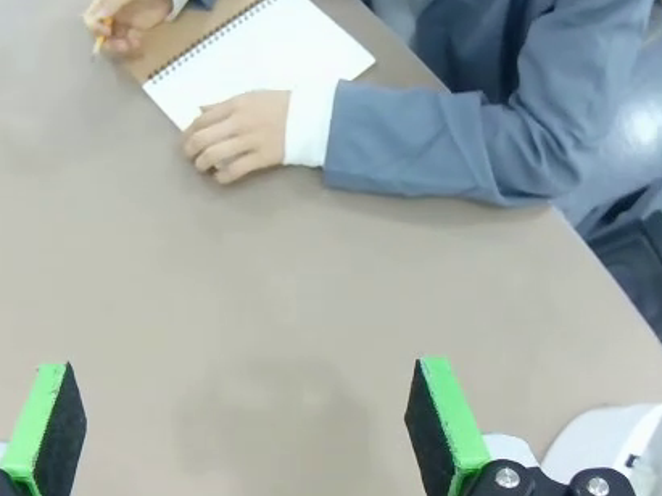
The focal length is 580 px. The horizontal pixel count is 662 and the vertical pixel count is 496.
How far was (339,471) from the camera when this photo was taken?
0.492 meters

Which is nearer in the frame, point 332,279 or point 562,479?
point 562,479

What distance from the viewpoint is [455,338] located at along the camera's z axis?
532 mm

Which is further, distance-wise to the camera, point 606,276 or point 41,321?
point 606,276

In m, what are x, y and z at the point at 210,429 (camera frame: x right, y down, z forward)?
(-0.105, 0.161, 0.494)

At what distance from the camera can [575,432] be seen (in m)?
0.483

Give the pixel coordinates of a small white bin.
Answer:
(651,454)

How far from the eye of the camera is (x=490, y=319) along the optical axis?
1.770 feet

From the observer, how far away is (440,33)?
617mm

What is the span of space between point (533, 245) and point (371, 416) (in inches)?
9.15

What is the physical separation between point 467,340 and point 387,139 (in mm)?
200

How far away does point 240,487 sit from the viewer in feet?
1.581

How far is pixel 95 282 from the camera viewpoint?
0.522 m

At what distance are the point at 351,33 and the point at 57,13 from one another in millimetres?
351

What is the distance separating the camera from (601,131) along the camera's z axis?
508 mm

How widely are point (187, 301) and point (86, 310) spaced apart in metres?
0.099

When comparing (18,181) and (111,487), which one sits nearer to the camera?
(111,487)

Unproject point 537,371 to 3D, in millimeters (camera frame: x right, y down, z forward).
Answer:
(198, 118, 529)

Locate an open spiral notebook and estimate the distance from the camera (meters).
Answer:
(250,53), 0.597 meters
